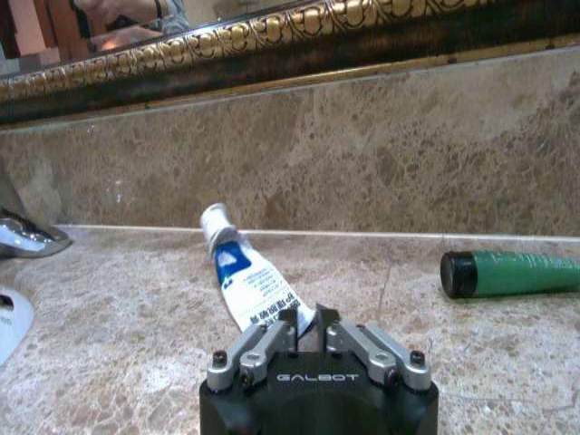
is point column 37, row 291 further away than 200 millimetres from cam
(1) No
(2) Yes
2
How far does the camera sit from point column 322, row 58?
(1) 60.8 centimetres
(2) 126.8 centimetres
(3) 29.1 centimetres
3
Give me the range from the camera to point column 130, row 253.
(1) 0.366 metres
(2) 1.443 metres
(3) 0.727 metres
1
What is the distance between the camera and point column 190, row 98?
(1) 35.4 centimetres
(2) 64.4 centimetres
1
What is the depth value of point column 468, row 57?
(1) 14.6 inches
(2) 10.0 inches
2
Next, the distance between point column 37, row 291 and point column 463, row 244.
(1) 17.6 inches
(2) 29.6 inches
1
